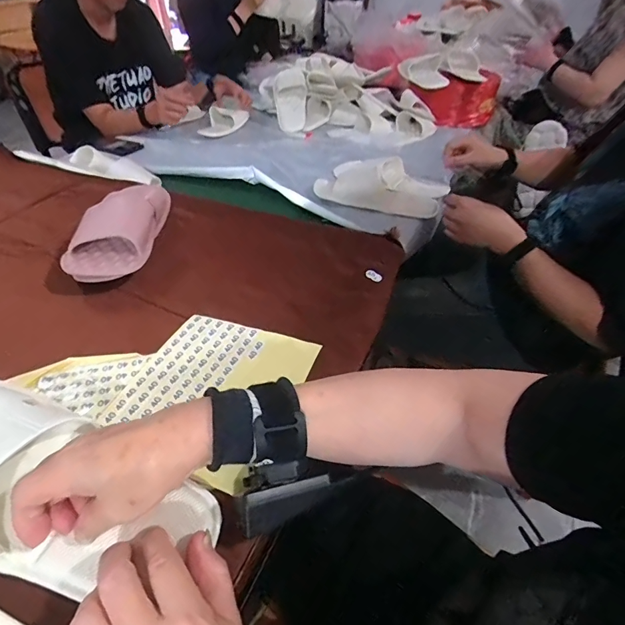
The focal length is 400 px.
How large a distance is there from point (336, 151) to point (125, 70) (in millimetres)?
991

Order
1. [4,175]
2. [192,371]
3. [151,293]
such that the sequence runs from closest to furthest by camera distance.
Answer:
[192,371] → [151,293] → [4,175]

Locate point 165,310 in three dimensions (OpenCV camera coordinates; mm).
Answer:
(-175, -2, 476)

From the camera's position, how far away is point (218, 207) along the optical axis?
0.650m

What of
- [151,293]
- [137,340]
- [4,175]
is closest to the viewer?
[137,340]

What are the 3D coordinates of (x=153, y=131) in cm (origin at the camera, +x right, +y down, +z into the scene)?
(-50.1, -57.3, 126.4)

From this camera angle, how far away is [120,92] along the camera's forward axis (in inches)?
60.71

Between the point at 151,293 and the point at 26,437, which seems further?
the point at 151,293

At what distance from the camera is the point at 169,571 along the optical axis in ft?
0.764

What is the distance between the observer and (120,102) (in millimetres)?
1563

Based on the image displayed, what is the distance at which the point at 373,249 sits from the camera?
56.1 cm

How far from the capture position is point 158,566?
235mm

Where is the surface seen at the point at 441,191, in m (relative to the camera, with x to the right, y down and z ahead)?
(0.299, -0.280, 0.929)

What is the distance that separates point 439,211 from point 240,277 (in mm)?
525

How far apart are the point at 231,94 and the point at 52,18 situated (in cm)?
65.4

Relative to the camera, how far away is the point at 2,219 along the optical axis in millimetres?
647

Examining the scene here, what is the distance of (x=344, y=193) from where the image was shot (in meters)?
0.850

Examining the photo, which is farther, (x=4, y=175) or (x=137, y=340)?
(x=4, y=175)

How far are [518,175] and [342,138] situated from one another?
0.494 meters

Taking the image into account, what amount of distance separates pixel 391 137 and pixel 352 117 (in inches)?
7.03

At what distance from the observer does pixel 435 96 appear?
130.4 cm

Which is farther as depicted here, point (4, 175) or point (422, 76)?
point (422, 76)

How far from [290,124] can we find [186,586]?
133.0 cm
